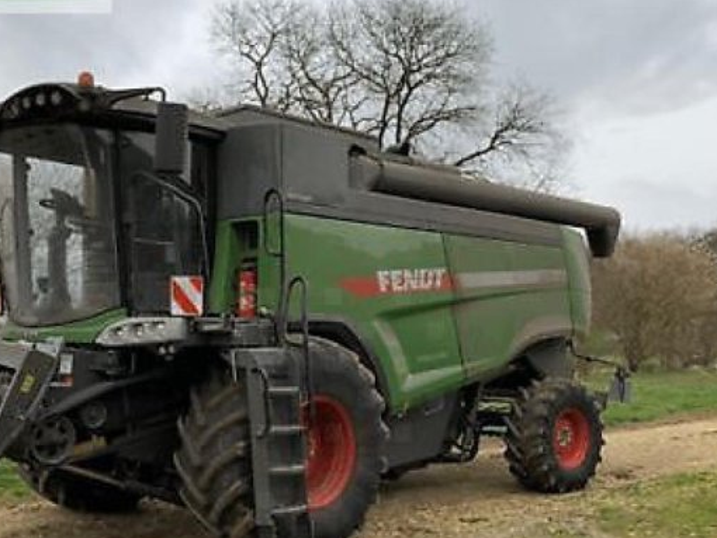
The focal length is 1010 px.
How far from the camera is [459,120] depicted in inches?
1478

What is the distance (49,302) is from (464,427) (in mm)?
4062

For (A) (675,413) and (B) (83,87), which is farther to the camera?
(A) (675,413)

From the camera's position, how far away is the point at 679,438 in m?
13.6

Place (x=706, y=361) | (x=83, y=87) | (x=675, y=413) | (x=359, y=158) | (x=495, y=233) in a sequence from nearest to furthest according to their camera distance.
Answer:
(x=83, y=87) < (x=359, y=158) < (x=495, y=233) < (x=675, y=413) < (x=706, y=361)

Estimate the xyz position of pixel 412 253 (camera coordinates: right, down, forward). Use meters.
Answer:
(0.42, -0.12, 8.01)

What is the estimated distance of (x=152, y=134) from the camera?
6670mm

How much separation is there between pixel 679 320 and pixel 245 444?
27.5m

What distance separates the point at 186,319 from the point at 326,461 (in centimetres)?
148

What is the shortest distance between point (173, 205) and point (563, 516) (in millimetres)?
3727

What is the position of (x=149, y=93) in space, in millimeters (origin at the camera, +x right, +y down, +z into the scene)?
(-1320, -1110, 6352)

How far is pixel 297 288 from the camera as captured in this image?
691 centimetres

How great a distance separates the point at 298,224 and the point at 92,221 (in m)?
1.42

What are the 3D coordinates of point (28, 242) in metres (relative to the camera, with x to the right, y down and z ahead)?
(-2.24, -0.18, 6.75)

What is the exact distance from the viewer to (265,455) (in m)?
6.12

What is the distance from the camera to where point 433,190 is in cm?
845

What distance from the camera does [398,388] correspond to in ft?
25.5

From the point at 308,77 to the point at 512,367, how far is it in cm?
2884

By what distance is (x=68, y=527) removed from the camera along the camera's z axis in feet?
25.6

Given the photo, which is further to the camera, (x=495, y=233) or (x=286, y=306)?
(x=495, y=233)

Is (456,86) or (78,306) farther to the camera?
(456,86)

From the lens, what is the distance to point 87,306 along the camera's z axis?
655 centimetres

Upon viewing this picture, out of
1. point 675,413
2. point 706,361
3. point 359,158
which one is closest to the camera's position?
point 359,158
